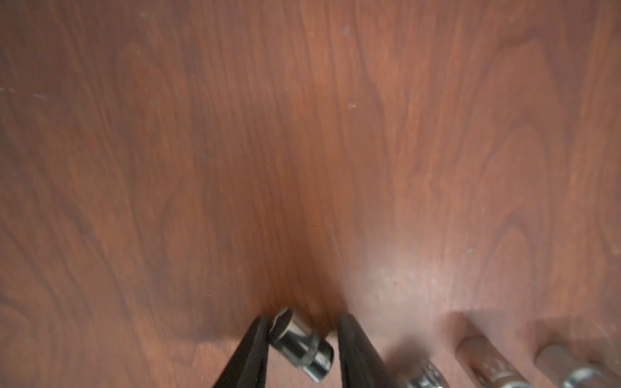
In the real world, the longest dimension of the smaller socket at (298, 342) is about three centimetres.
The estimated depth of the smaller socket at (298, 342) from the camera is eight centimetres.
